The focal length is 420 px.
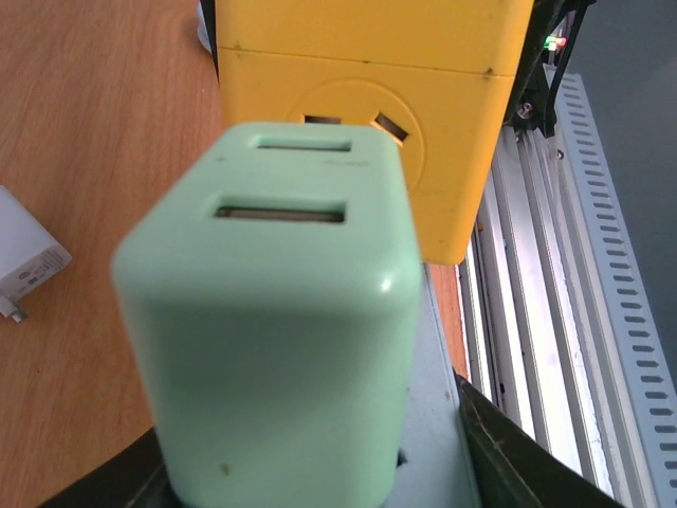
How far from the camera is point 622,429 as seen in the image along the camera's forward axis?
278 millimetres

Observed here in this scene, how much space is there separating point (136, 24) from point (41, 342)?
0.817ft

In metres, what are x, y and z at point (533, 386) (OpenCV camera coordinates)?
(0.136, 0.093, 0.281)

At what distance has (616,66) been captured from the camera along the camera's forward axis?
0.43 meters

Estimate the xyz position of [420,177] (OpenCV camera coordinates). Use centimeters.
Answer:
(1.8, -1.6, 8.8)

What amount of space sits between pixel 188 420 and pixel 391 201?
0.03 metres

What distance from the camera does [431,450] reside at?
0.07m

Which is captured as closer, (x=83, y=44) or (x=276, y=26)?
(x=276, y=26)

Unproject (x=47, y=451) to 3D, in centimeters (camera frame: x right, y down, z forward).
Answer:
(-14.7, 10.2, 20.9)

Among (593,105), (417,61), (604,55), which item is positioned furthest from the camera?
(604,55)

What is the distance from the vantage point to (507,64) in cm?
7.6

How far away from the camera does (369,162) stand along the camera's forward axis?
51mm

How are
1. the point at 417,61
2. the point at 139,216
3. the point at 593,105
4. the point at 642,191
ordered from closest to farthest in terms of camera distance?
the point at 417,61, the point at 139,216, the point at 642,191, the point at 593,105

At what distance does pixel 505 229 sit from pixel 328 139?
304 millimetres

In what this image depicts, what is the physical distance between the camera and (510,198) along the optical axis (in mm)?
338

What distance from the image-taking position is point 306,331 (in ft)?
0.12

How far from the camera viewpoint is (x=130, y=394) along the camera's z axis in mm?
227

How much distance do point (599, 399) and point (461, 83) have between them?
292 millimetres

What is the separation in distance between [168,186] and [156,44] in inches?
5.03

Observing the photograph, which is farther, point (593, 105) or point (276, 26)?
point (593, 105)

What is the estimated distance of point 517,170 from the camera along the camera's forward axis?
351 mm

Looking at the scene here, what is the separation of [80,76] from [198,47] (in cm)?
8.9

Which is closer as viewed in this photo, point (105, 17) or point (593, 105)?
point (105, 17)
